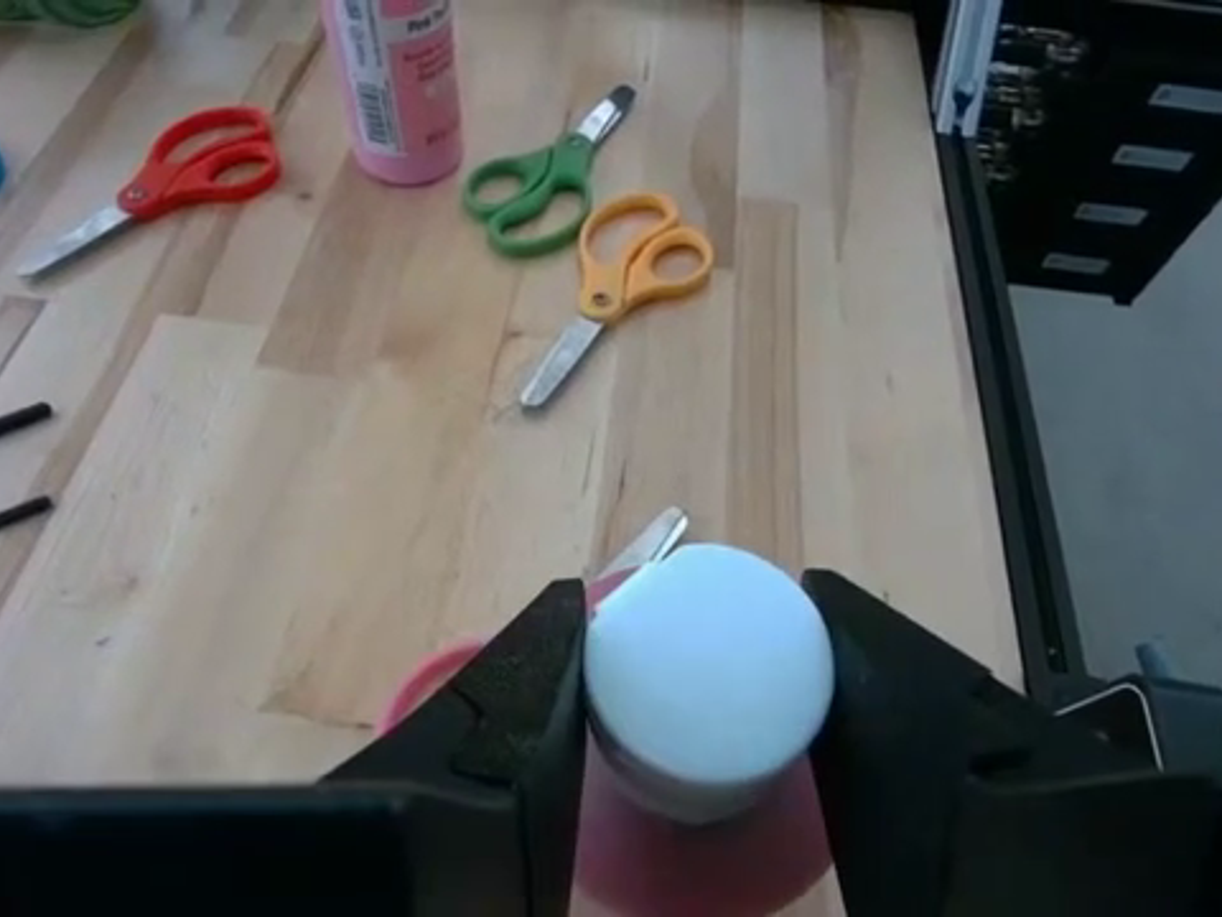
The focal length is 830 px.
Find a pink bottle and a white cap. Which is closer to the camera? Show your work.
Pink bottle: pixel (411, 151), depth ≈ 34.8 cm
White cap: pixel (706, 645), depth ≈ 8.6 cm
Depths: 8.6 < 34.8
Closer to the camera: white cap
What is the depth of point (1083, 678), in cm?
25.3
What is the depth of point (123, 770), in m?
0.229
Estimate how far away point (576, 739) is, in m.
0.086
